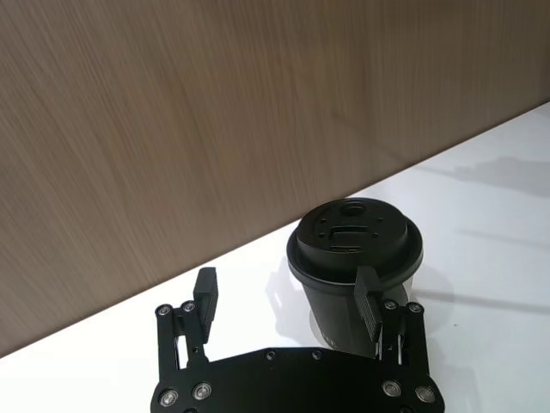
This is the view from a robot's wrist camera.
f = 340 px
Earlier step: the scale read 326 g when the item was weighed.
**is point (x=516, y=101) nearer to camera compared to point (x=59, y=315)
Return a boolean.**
false

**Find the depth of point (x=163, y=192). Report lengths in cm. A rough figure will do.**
34 centimetres

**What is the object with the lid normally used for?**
Holding hot drinks

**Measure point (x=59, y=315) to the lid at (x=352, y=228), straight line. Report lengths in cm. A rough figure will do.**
31 centimetres

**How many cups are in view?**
There is one cup in view.

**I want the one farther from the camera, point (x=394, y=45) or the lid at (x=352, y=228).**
point (x=394, y=45)

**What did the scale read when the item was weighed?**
The scale read 326 g.

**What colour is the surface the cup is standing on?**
The surface is white.

